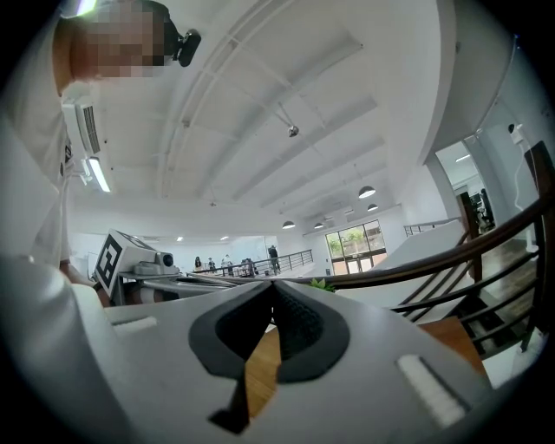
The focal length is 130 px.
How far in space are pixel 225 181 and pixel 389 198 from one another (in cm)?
764.4

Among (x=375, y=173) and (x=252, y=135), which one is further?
(x=375, y=173)

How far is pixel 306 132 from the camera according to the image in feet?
9.663

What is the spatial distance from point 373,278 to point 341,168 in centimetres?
475.1

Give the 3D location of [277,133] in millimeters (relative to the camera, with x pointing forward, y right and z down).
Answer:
(2865, 86, -2024)

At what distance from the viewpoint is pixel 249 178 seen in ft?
14.715

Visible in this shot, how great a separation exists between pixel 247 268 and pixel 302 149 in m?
5.152

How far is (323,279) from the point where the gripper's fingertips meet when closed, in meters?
0.764

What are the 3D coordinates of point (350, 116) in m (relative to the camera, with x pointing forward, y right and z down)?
(2.422, 1.861, -2.404)

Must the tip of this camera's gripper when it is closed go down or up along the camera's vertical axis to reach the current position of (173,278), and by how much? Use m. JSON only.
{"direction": "down", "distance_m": 0.041}

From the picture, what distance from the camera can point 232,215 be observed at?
17.758ft

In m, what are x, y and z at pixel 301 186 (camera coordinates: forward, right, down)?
(5.043, 1.101, -1.203)

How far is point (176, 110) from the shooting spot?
1.472 metres

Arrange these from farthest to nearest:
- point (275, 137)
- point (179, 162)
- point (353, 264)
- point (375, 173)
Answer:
point (353, 264), point (375, 173), point (275, 137), point (179, 162)

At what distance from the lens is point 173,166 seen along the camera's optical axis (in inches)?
105.83

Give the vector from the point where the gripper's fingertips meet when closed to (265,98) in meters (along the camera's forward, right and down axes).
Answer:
(1.828, -0.136, -2.241)

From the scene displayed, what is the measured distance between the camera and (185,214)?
434.5 cm

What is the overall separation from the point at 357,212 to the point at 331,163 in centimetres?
334.9

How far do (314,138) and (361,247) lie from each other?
5.640 meters

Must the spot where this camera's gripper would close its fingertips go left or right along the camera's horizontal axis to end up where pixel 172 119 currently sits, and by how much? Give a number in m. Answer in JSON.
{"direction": "left", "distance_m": 1.732}

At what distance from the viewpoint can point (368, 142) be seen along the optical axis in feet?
10.722

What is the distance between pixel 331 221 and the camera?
639.0 centimetres

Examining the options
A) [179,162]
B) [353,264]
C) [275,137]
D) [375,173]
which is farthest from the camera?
[353,264]

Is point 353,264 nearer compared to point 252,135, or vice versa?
point 252,135

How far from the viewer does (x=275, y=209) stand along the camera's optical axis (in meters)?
6.410

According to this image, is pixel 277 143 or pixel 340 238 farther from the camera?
pixel 340 238

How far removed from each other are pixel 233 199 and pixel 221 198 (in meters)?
0.512
